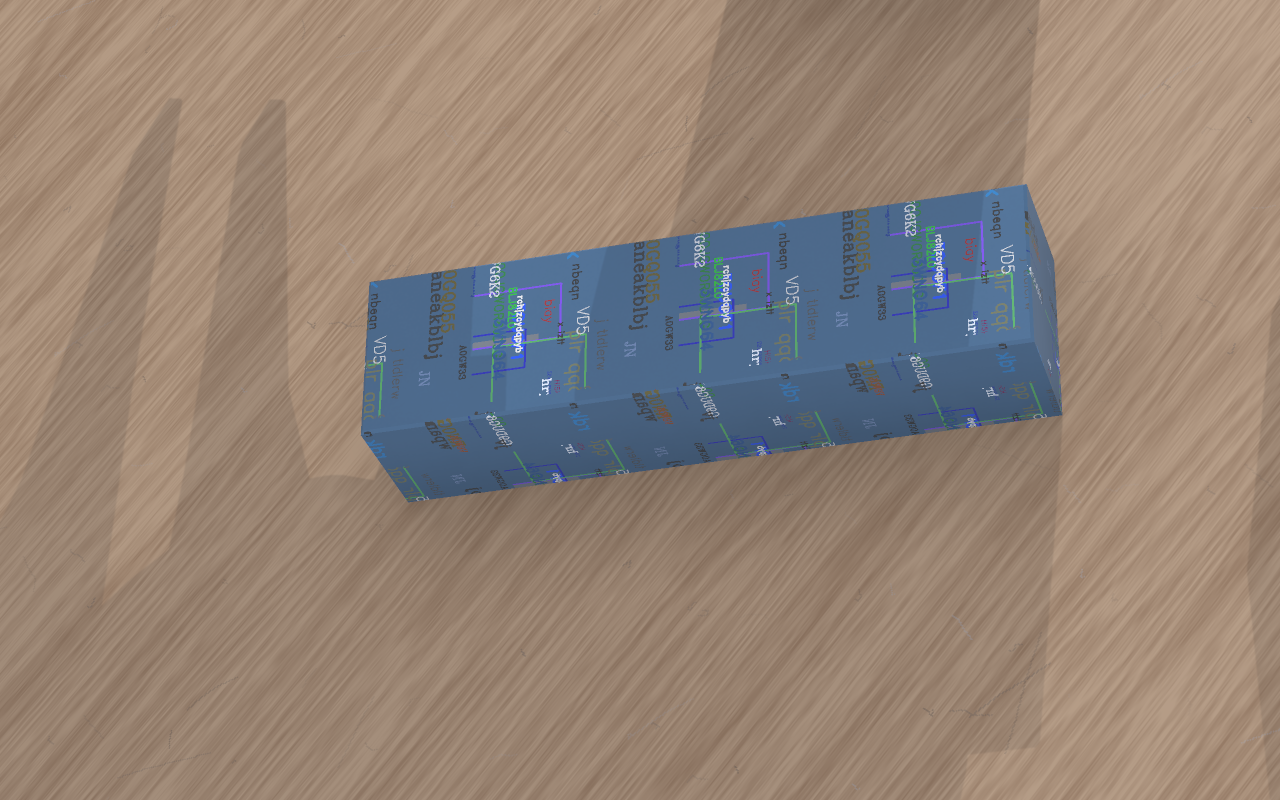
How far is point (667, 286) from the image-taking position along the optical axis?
3.154ft

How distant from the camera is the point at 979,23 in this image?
40.29 inches

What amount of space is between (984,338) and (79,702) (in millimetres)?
264

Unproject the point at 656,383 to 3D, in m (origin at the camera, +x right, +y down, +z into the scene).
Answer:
(0.004, -0.004, 0.947)

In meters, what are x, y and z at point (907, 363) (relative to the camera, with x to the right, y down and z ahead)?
(0.067, -0.009, 0.932)

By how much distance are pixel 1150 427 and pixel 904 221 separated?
81 mm

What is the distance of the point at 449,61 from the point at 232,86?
67mm

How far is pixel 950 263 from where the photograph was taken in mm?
940

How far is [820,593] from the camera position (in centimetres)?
94.9

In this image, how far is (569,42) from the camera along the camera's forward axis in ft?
3.48

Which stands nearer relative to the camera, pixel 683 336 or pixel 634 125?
pixel 683 336

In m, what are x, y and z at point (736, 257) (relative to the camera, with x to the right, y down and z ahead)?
(0.025, -0.037, 0.960)

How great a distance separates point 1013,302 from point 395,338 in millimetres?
165

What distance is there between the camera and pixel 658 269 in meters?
0.96

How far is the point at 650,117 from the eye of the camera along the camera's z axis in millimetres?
1039

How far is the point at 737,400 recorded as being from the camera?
3.114ft

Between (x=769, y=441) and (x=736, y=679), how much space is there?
65mm

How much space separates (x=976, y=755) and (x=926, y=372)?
9.7 centimetres

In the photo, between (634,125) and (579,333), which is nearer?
(579,333)

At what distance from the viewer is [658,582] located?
37.95 inches

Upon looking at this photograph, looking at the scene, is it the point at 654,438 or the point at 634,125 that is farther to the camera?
the point at 634,125
